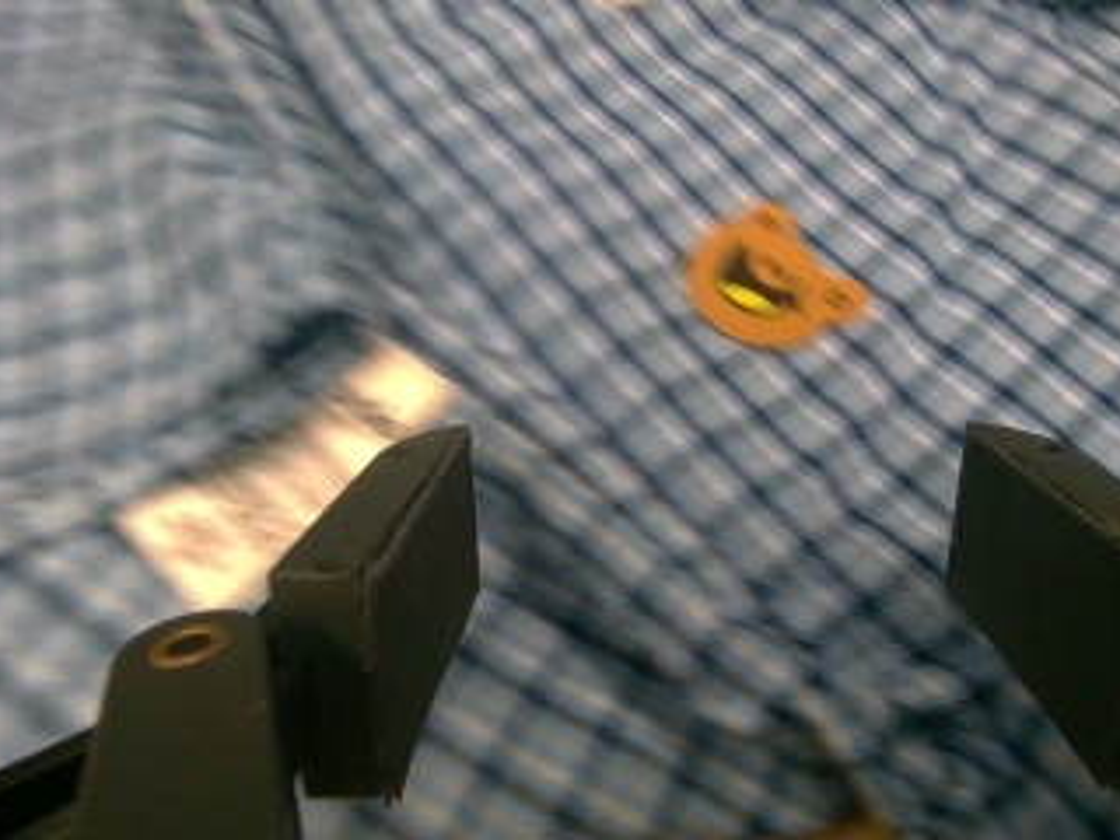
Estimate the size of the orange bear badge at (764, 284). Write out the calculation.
Real span ≈ 2.8 cm
Opposite edges: (714, 231), (813, 335)
Span in pixels = √((813 - 714)² + (335 - 231)²) = 144 px
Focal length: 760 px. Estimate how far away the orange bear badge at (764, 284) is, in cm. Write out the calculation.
Depth = focal length · real span / span in pixels = 760 · 2.8 / 144 = 14.8 cm
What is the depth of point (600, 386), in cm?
12.9
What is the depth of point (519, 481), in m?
0.122
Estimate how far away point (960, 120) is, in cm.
15.7
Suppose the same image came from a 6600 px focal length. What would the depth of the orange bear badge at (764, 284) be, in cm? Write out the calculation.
Depth = focal length · real span / span in pixels = 6600 · 2.8 / 144 = 128.3 cm
